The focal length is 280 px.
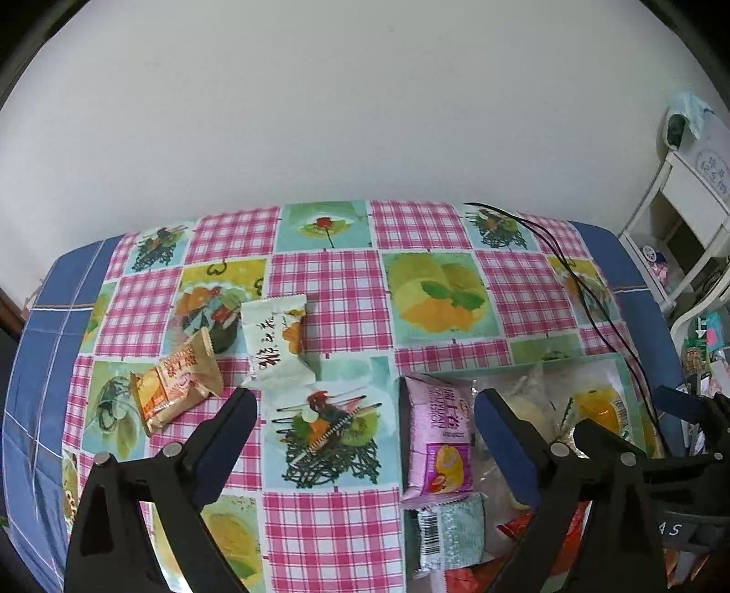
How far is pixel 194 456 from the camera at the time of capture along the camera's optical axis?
0.064 m

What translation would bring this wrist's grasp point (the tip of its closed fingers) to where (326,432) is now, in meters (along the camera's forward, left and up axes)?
(0.088, 0.031, -0.064)

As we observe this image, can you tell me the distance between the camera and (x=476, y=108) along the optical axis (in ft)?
0.907

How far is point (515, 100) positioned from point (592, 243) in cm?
29.5

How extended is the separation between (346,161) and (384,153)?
5.0 centimetres

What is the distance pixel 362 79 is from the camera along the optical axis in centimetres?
24.6

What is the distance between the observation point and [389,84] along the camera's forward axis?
0.252m

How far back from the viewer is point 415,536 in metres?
0.153

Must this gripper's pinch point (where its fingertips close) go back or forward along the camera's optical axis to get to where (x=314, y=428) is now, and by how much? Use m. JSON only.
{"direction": "forward", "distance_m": 0.089}

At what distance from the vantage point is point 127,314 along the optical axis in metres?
0.260

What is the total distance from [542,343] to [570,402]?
0.089m

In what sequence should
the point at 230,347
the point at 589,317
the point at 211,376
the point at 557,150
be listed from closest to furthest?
the point at 211,376
the point at 230,347
the point at 589,317
the point at 557,150

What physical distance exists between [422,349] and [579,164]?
1.454ft

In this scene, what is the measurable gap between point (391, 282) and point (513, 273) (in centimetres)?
16.1

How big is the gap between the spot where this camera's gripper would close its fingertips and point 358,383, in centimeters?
11.5

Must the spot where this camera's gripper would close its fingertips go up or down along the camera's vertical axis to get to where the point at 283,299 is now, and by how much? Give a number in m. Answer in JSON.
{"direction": "up", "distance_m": 0.048}

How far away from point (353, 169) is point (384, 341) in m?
0.231

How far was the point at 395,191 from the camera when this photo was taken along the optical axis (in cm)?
36.6

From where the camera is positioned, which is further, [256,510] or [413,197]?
[413,197]

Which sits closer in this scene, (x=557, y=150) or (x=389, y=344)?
(x=389, y=344)

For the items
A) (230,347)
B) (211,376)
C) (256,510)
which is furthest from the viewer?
(230,347)

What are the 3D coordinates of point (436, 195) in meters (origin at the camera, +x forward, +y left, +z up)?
(0.375, -0.106, 0.172)

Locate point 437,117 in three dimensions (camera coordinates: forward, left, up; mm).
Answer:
(287, -94, 253)

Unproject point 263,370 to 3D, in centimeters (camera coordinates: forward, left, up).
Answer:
(22.2, 8.4, -4.8)

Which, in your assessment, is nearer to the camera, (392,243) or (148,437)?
(148,437)

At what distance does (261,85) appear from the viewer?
0.234 meters

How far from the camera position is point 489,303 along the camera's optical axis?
11.36 inches
